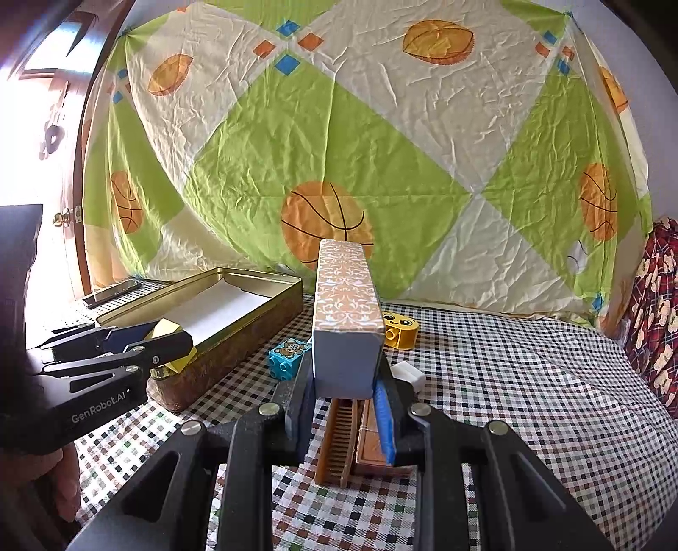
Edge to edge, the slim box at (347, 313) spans 2.4 cm.
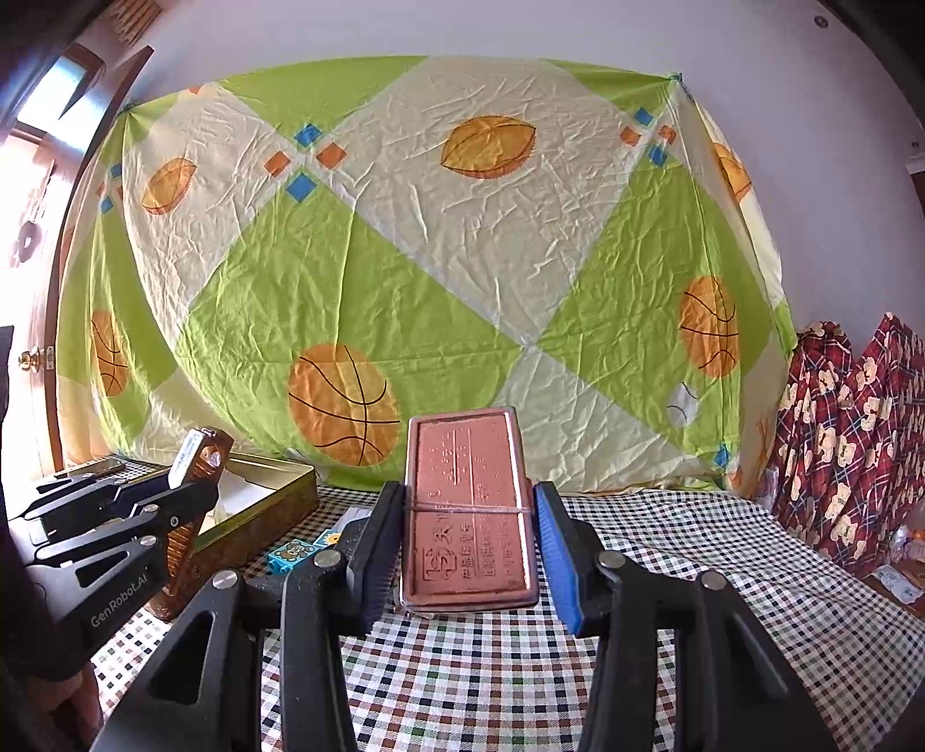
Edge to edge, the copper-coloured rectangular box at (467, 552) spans 4.1 cm.
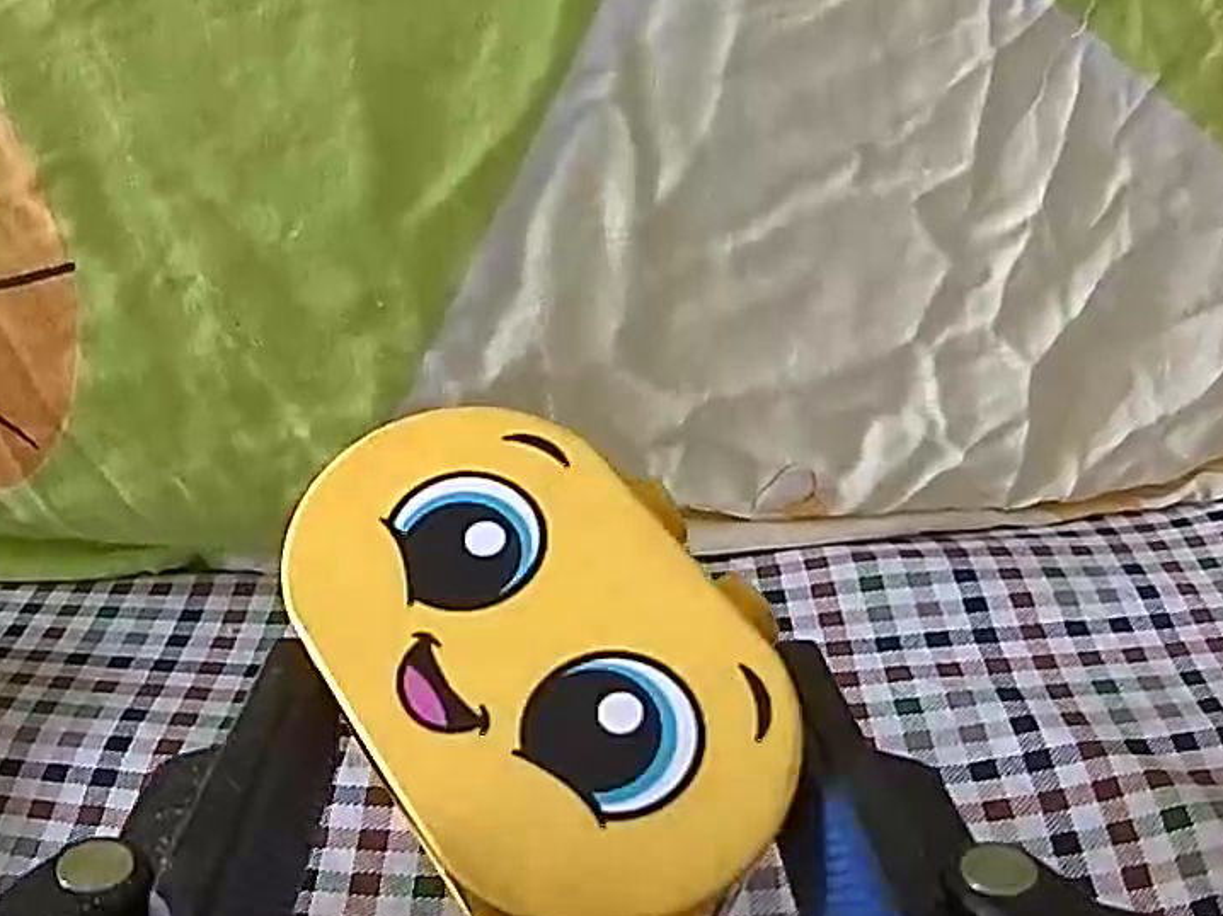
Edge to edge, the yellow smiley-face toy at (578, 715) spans 3.7 cm.
